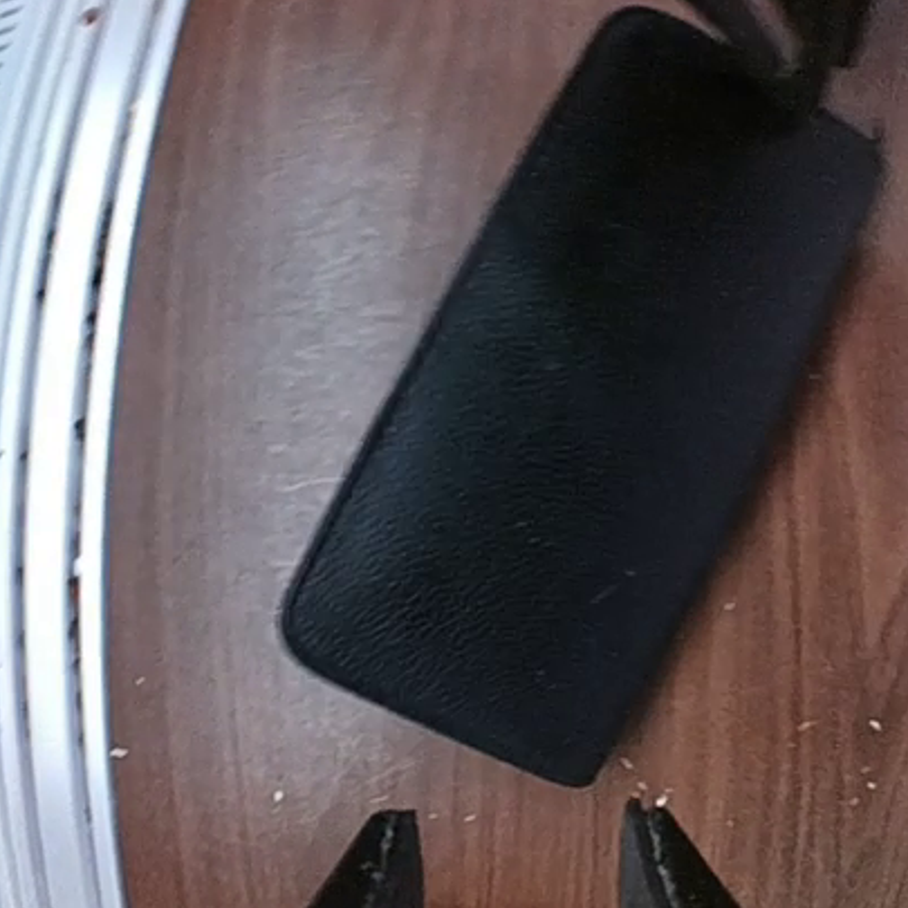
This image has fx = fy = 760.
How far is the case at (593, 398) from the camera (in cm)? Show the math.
True size ≈ 11.0 cm
Edge pixels: (436, 314), (756, 486)
Size in pixels = √((756 − 436)² + (486 − 314)²) = 363 px
Depth = focal length × true size ÷ size in pixels = 760 × 11.0 ÷ 363 = 23.0 cm
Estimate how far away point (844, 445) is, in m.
0.228
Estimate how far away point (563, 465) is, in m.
0.222
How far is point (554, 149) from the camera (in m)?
0.227
